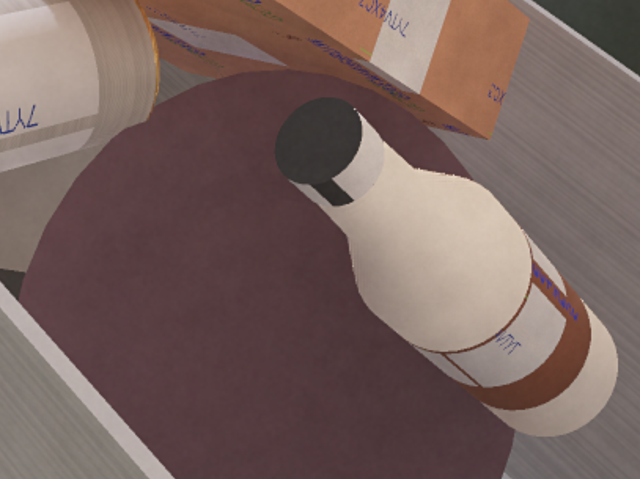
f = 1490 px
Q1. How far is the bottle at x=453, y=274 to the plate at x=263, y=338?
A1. 13.3 centimeters

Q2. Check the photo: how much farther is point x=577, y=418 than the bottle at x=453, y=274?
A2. 11.7 centimeters

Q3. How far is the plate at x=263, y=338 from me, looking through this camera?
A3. 61.7 centimeters

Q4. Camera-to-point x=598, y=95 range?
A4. 71.3 centimeters

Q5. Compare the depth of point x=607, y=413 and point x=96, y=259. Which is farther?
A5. point x=607, y=413

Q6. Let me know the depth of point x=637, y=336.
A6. 71.9 centimeters

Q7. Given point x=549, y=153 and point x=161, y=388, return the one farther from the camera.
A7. point x=549, y=153

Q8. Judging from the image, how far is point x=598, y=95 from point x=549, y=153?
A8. 4.0 centimeters

